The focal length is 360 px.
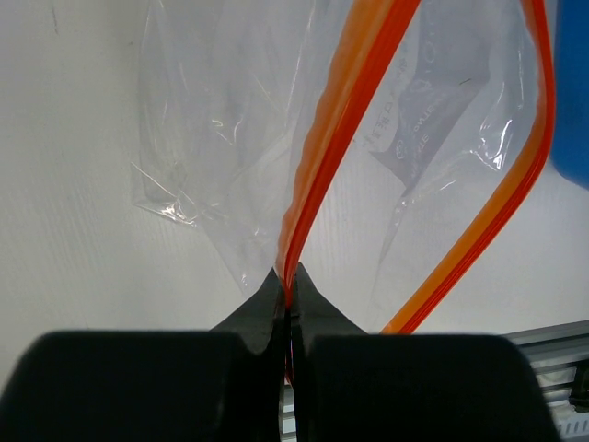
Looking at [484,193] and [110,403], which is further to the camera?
[484,193]

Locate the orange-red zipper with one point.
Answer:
(340,120)

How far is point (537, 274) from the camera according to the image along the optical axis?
1.132 feet

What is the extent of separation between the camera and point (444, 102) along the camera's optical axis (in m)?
0.277

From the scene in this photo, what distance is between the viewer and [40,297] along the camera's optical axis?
0.293 metres

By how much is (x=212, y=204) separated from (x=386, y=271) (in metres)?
0.164

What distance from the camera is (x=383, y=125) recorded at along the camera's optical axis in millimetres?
277

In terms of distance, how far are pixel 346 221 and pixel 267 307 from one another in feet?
0.702

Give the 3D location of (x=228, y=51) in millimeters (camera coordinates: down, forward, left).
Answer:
(-119, 246, 46)

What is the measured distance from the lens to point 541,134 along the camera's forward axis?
29.1 cm

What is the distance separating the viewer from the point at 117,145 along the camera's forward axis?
0.259 meters

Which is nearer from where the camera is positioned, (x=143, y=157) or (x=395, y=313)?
(x=143, y=157)

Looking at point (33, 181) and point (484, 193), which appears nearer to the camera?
point (33, 181)

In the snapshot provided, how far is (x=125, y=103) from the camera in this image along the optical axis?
250 mm

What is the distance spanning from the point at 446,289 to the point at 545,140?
150 mm

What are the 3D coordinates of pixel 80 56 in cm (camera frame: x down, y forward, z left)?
(-11.2, 23.7, 14.4)

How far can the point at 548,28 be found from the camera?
263mm

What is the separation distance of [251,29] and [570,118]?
244 millimetres
